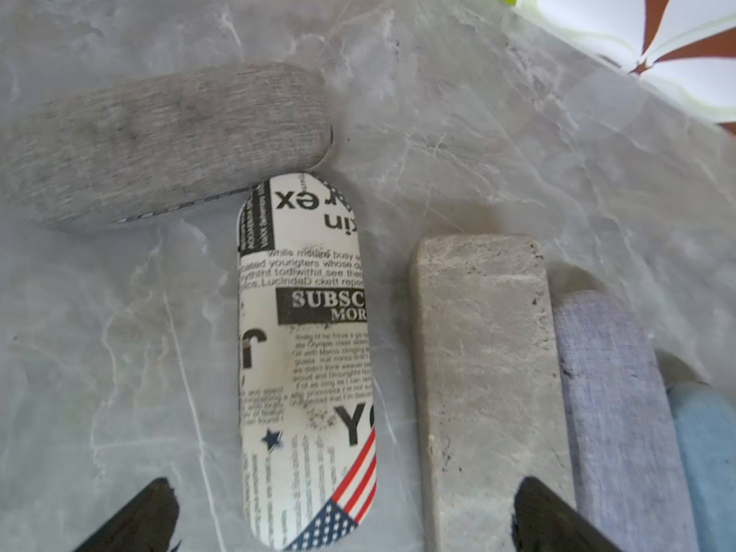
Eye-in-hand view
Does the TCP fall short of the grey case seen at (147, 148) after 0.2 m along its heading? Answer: No
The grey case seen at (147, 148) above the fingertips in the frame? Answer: Yes
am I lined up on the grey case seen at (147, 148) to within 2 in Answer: No
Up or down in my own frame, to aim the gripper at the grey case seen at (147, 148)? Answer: Up
